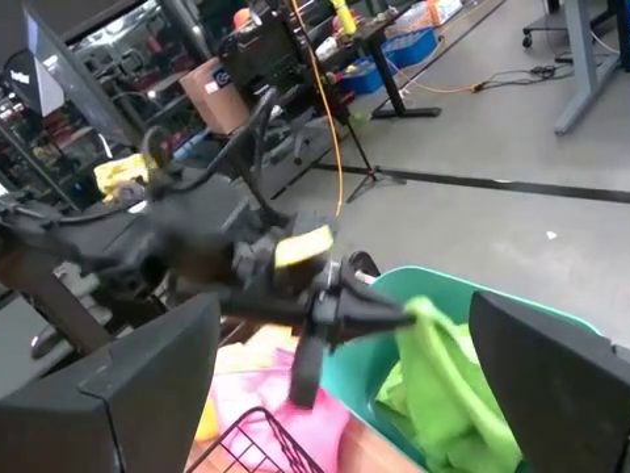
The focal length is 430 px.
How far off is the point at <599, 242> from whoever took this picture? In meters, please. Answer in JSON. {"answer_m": 1.674}
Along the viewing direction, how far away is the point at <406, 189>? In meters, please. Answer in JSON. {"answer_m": 2.657}
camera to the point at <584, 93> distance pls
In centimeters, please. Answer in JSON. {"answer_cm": 236.4}
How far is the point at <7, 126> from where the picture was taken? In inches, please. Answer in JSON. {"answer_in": 120.1}
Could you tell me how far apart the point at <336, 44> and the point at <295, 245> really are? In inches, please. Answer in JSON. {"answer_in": 121.2}
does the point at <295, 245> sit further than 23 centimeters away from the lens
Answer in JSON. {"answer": true}
